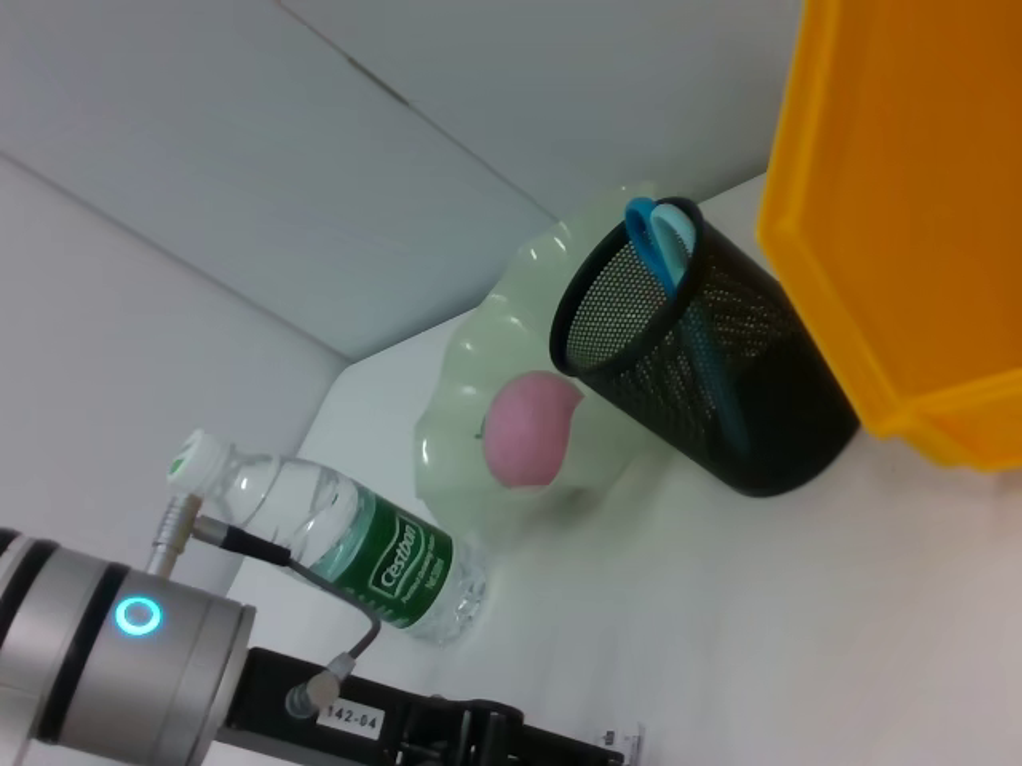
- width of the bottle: 5 cm
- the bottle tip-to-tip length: 18 cm
